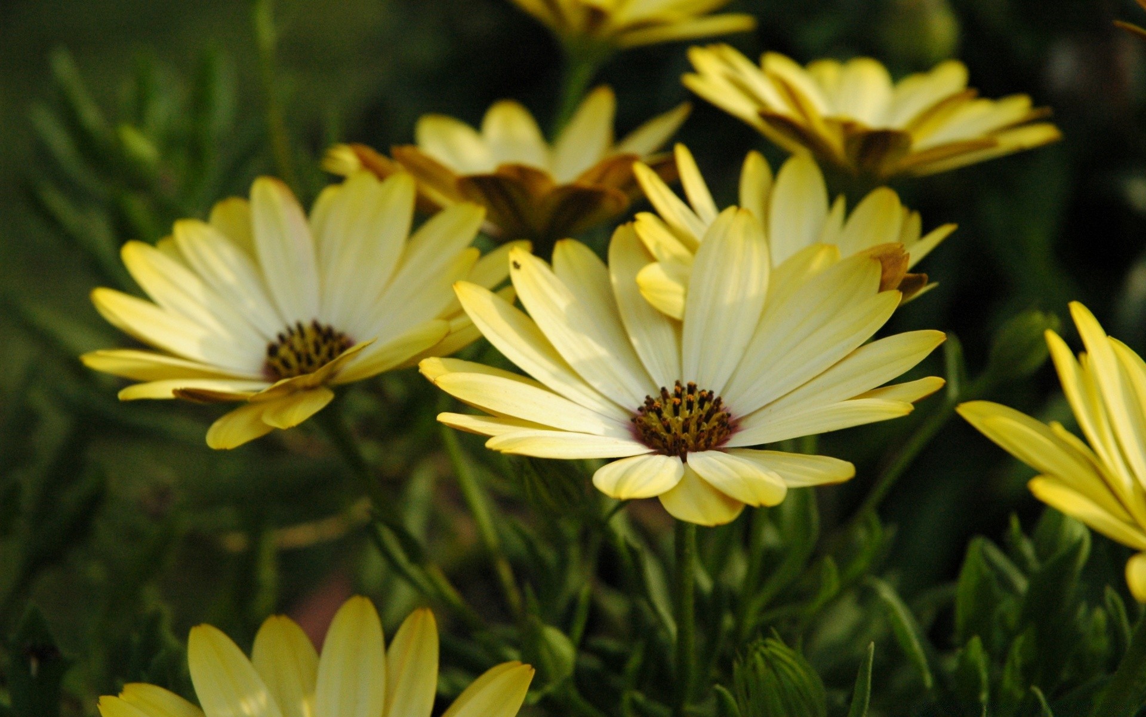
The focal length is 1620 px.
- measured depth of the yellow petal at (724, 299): 206 mm.
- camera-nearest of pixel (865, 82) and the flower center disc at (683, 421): The flower center disc at (683, 421).
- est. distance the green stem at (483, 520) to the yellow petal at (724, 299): 53 mm.
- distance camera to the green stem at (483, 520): 235 mm.
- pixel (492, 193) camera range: 228 mm.
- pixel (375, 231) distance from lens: 225 mm.
